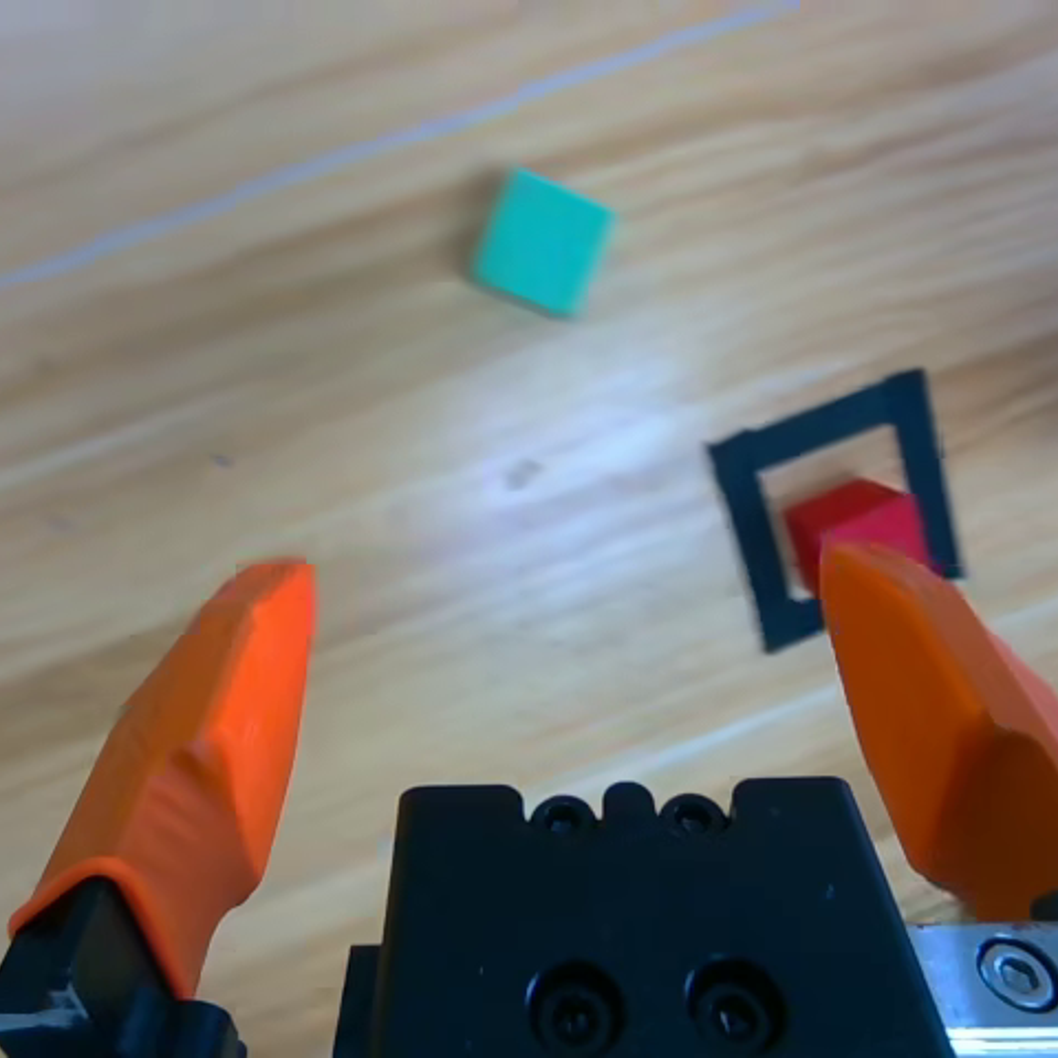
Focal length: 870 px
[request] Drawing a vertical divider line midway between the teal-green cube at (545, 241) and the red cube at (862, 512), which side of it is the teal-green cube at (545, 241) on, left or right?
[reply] left
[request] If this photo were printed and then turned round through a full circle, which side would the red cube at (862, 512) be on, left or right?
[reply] right
